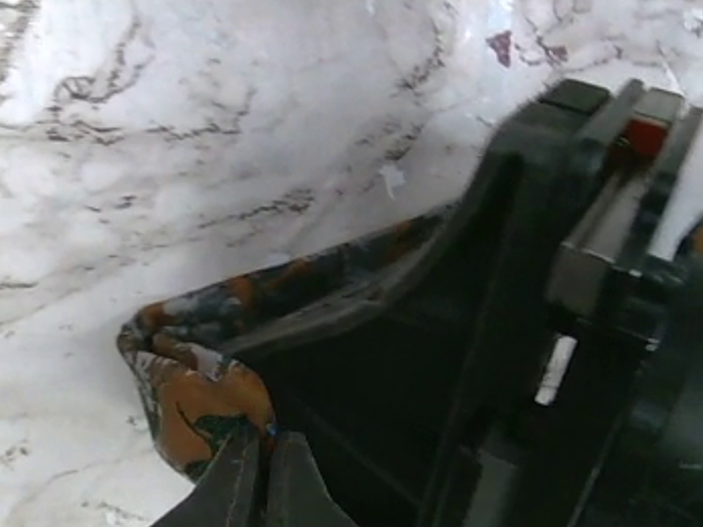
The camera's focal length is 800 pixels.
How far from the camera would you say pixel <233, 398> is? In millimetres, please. About 161 mm from the camera.
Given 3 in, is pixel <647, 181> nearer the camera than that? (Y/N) N
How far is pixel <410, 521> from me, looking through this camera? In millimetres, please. Pixel <410, 521> sits about 163 mm away.
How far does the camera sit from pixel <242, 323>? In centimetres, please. 20.8 cm or so.
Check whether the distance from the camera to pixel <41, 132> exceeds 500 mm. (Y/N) N
